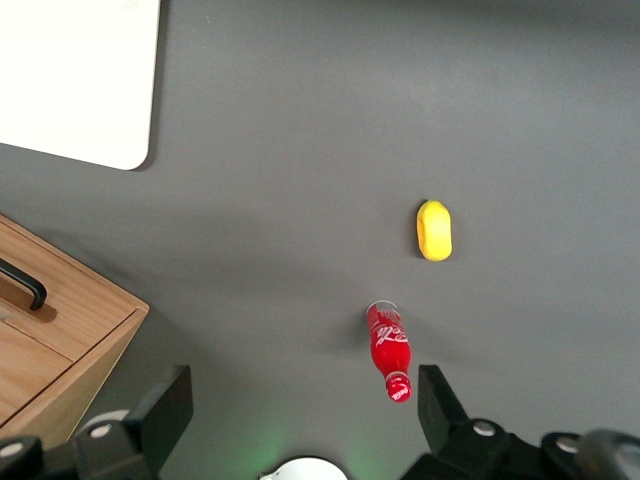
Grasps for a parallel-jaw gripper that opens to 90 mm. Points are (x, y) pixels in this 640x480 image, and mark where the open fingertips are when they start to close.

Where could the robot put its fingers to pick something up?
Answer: [[375, 380], [415, 371]]

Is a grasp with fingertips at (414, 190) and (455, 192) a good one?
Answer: No

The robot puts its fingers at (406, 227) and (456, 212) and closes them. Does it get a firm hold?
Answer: Yes

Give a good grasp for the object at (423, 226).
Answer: [[411, 230], [452, 227]]

